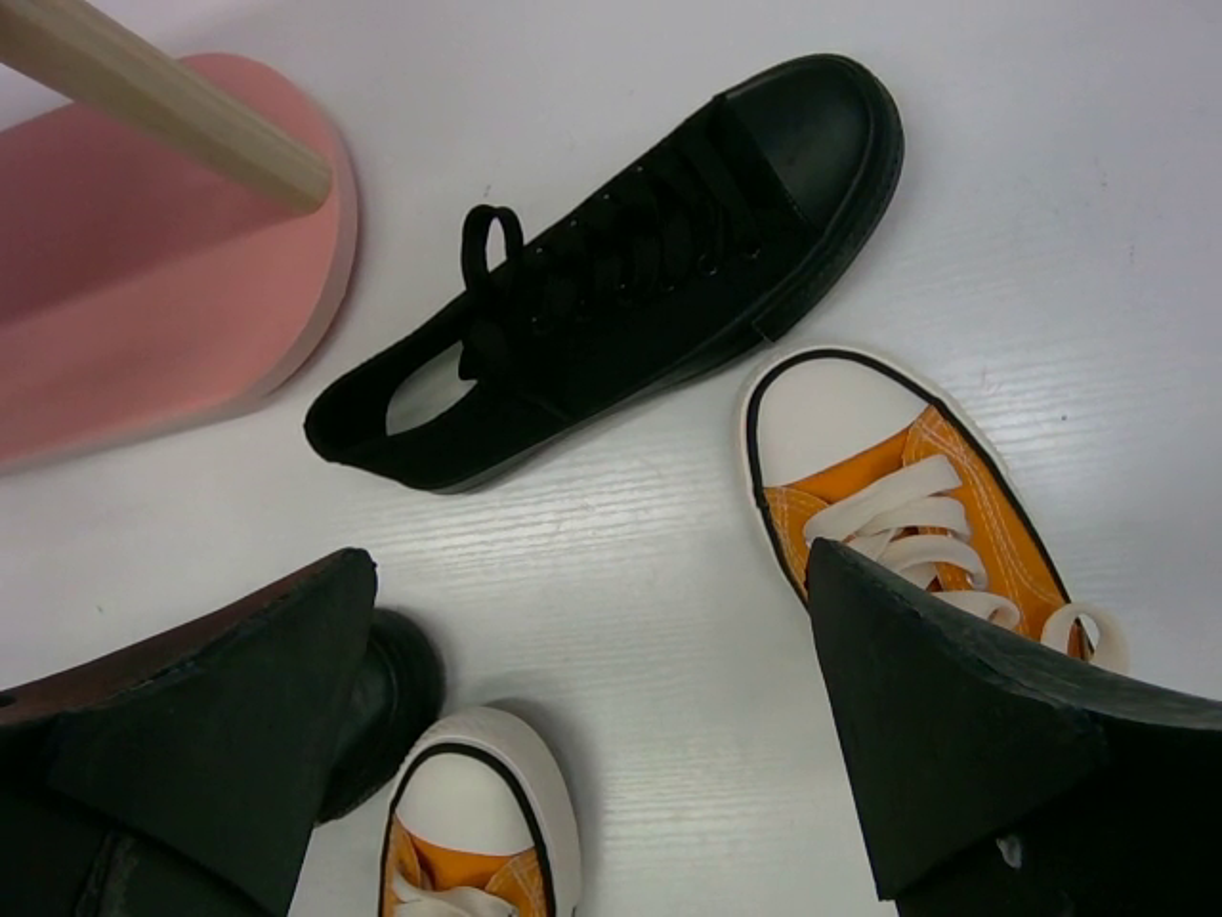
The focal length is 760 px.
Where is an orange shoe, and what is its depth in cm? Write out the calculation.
Position in the image: (482, 831)
Opposite edges: (392, 812), (571, 812)
Apparent span = 571 - 392 = 179 px
Physical span ≈ 7.3 cm
Depth = focal length · physical span / apparent span = 760 · 7.3 / 179 = 31.0 cm
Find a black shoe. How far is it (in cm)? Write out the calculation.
Position in the image: (694, 258)
Opposite edges: (306, 428), (902, 139)
Apparent span = √((902 - 306)² + (428 - 139)²) = 662 px
Physical span ≈ 24.4 cm
Depth = focal length · physical span / apparent span = 760 · 24.4 / 662 = 28.0 cm
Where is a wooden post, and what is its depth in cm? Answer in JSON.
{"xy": [62, 42], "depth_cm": 22.8}
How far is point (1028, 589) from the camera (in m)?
0.249
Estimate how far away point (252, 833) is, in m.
0.099
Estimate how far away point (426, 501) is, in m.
0.352
